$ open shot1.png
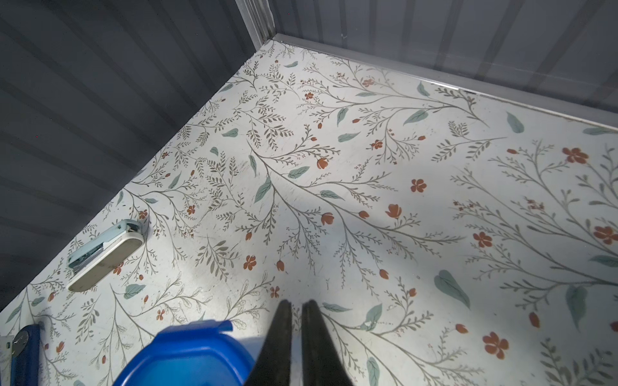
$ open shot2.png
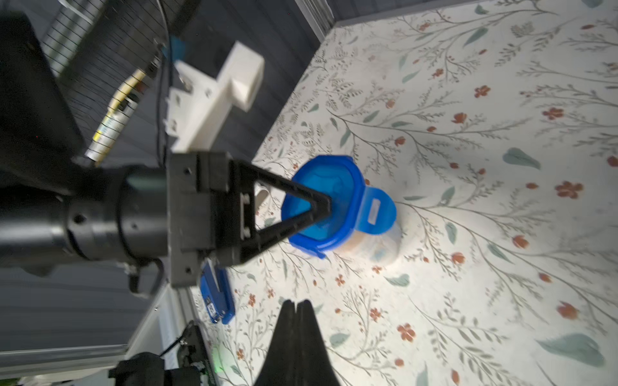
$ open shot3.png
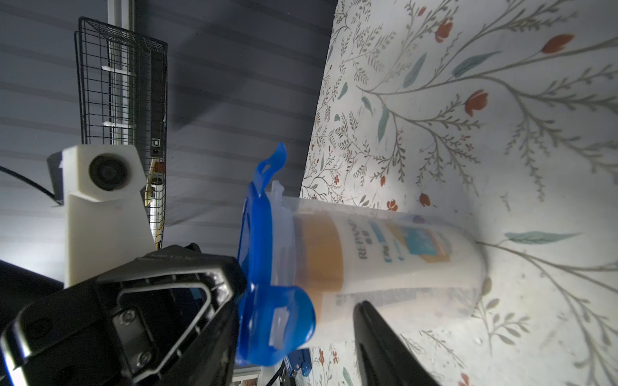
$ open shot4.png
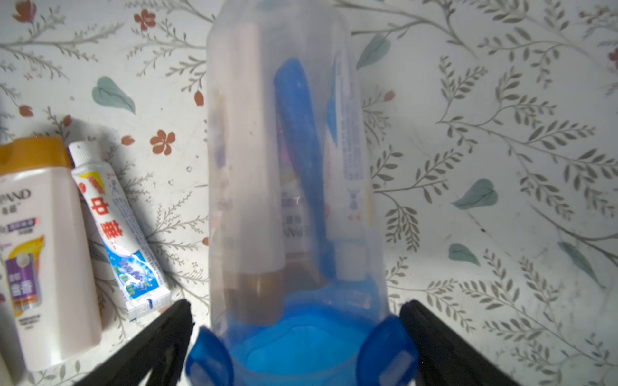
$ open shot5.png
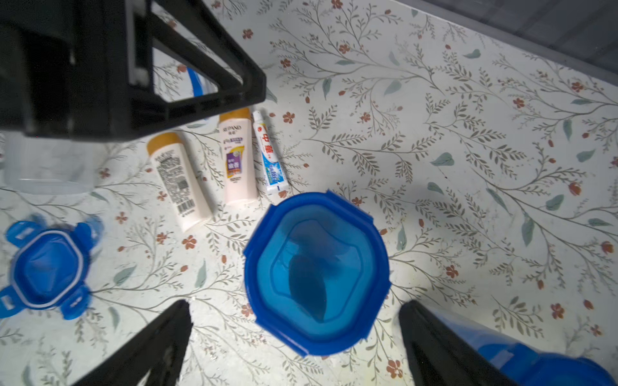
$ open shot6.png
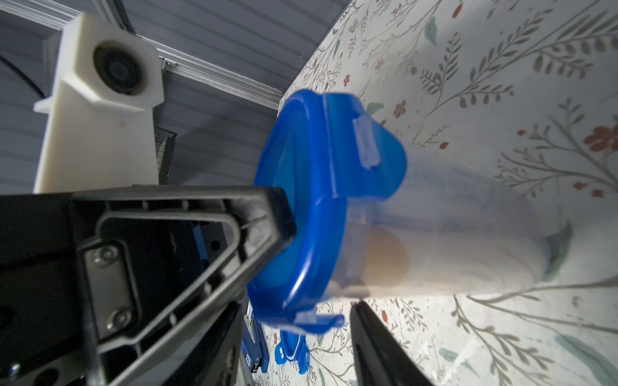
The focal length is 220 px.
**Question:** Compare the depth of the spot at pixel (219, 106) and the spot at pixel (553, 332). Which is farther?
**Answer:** The spot at pixel (219, 106) is the more distant one.

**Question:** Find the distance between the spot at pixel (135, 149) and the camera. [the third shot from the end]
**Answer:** Somewhere near 14 centimeters.

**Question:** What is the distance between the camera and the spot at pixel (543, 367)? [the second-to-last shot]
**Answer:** Roughly 13 centimeters from the viewpoint.

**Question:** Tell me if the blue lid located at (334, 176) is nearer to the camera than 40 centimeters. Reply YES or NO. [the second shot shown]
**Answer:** YES

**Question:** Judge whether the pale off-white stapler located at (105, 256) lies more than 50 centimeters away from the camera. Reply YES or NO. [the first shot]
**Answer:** NO

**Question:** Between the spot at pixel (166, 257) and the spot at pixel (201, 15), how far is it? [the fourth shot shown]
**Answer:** Looks like 16 centimeters.

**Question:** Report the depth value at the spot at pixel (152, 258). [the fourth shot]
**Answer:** It's about 13 centimeters away.

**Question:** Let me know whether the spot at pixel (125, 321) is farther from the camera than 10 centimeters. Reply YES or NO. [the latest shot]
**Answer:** NO

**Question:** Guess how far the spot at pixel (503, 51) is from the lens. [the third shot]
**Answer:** Roughly 14 centimeters from the viewpoint.

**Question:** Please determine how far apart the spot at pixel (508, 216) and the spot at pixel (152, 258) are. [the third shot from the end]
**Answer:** Roughly 24 centimeters.

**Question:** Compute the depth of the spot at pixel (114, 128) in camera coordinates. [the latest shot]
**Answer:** Close to 10 centimeters.

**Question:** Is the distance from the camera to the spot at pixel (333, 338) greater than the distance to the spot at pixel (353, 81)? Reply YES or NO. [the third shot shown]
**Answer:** NO

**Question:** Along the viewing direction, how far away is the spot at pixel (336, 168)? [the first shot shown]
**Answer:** It's 28 centimeters away.

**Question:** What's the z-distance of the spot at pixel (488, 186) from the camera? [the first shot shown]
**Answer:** Roughly 23 centimeters.

